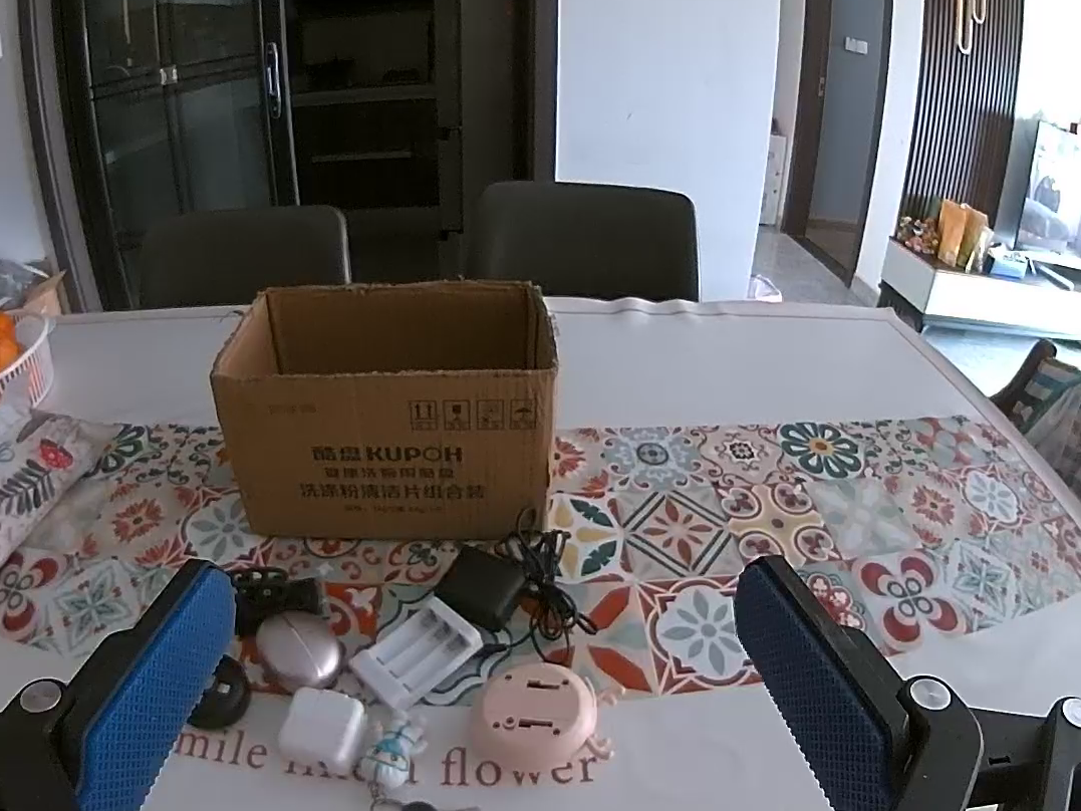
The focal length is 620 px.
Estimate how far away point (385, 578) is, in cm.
43.1
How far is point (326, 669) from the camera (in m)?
0.343
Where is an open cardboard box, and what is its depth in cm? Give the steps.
Location: (388, 439)
Edge pixels: (216, 411), (554, 411)
Span in pixels = 554 - 216 = 338 px
Physical span ≈ 22.5 cm
Depth = focal length × physical span / span in pixels = 620 × 22.5 / 338 = 41.3 cm
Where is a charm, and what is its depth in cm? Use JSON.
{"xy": [392, 757], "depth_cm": 29.2}
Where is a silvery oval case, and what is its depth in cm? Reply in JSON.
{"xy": [298, 648], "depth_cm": 34.6}
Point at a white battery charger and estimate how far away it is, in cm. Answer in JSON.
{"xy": [418, 648], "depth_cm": 36.8}
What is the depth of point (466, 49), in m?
1.558
